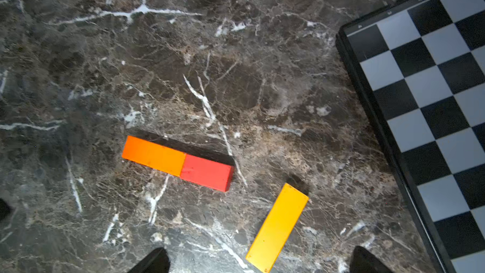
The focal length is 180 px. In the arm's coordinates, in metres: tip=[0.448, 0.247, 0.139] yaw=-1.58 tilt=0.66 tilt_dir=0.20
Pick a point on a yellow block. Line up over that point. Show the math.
Yellow block: pixel (276, 227)
Going straight down, the gripper lands at: (272, 220)
Gap right in the picture ≈ 0.004 m
Gap up in the picture ≈ -0.007 m
Picture right, in the arm's axes = (cos(yaw), sin(yaw)) = (cos(-1.58), sin(-1.58)) = (-0.009, -1.000)
Picture up, in the arm's axes = (-sin(yaw), cos(yaw)) = (1.000, -0.009)
Move = gap right * picture right + gap up * picture up = 0.004 * (-0.009, -1.000) + (-0.007) * (1.000, -0.009) = (-0.007, -0.004) m
Goal = tip + move = (0.448, 0.247) + (-0.007, -0.004) = (0.441, 0.243) m
Distance to move = sqrt((-0.007)^2 + (-0.004)^2) = 0.008 m
Lined up before moving (within 0.02 m)? 0.008 < 0.02, so yes
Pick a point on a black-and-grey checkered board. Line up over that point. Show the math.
Black-and-grey checkered board: pixel (447, 98)
Going straight down, the gripper lands at: (272, 220)
Gap right in the picture ≈ 0.171 m
Gap up in the picture ≈ 0.115 m
Picture right, in the arm's axes = (cos(yaw), sin(yaw)) = (cos(-1.58), sin(-1.58)) = (-0.009, -1.000)
Picture up, in the arm's axes = (-sin(yaw), cos(yaw)) = (1.000, -0.009)
Move = gap right * picture right + gap up * picture up = 0.171 * (-0.009, -1.000) + 0.115 * (1.000, -0.009) = (0.113, -0.172) m
Goal = tip + move = (0.448, 0.247) + (0.113, -0.172) = (0.561, 0.075) m
Distance to move = sqrt(0.113^2 + (-0.172)^2) = 0.206 m
Lined up before moving (within 0.02 m)? 0.206 >= 0.02, so no
